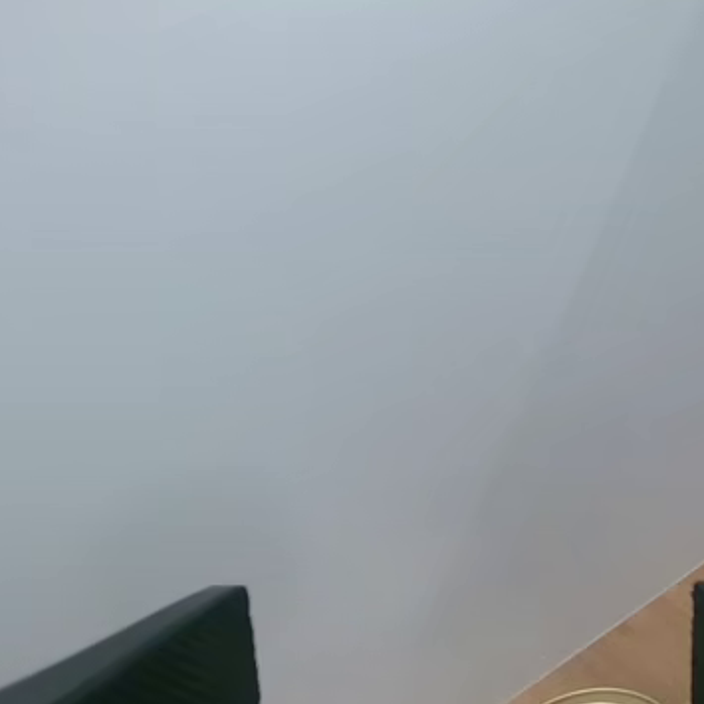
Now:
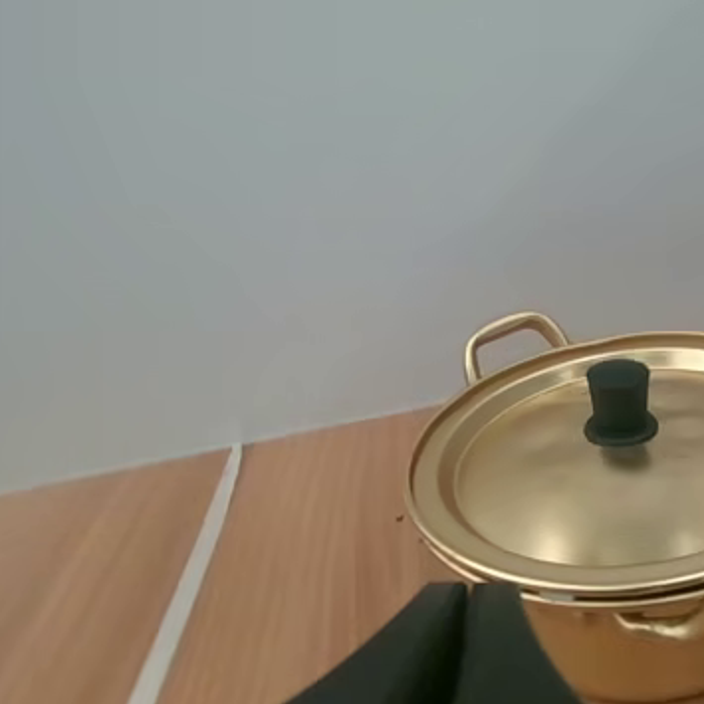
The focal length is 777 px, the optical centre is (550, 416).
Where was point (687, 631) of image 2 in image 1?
out of view
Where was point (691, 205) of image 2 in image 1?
[542, 564]
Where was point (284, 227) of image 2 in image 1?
[284, 699]
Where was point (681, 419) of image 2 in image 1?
out of view
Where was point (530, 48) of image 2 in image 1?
[408, 530]
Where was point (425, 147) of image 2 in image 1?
[362, 612]
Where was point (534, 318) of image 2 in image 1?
out of view
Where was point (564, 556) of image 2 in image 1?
out of view
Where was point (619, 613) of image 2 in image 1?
out of view
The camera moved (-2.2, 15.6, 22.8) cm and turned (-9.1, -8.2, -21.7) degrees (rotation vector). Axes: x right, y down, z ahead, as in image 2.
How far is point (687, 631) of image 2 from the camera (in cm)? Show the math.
In image 1: out of view, so can't triangulate
Depth ≈ 22.5 cm
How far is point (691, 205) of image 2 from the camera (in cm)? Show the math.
In image 1: (542, 564)
Lens distortion: small
Corrected for the turn = (542, 564) rotated by (9.1, 8.2, 21.7) degrees = (620, 449)
Shift in y = 449 - 205 = 244 px
Pixels from centre = 449 - 416 = 33 px
Depth = (focal length × move down - pixels from centre × move ahead) / shift = (777 × 15.6 - 33 × 22.8) / 244 = (12121.2 - 752.4) / 244 = 11368.8 / 244 = 46.6 cm
